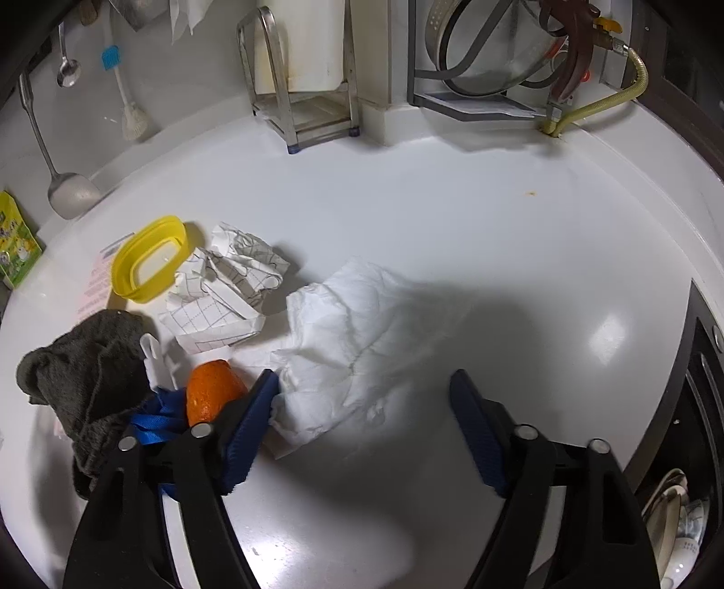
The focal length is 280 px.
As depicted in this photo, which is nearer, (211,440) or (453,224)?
(211,440)

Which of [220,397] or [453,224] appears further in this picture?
[453,224]

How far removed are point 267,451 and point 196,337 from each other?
0.193 feet

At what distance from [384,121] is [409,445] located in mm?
265

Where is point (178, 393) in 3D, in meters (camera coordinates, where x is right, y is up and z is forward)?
(-0.088, -0.040, 0.106)

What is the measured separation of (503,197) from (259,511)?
268mm

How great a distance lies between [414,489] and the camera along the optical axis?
9.8cm

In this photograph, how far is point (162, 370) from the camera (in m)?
0.112

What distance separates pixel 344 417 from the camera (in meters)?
0.111

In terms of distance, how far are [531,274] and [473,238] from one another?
4.6 cm

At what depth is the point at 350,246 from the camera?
0.170 m

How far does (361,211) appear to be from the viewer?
7.39 inches

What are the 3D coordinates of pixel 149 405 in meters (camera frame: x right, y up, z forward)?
(-0.099, -0.044, 0.095)

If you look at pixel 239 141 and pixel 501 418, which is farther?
pixel 239 141

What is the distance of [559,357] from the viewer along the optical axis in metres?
0.125

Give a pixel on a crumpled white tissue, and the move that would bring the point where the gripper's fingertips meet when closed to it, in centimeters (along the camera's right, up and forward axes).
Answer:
[358, 335], offset (-0.4, 2.5, -0.5)

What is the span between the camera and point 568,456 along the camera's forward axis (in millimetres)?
60

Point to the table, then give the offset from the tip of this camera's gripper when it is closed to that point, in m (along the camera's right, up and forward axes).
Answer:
(453, 218), offset (0.062, 0.101, 0.053)

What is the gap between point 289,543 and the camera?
0.279 ft
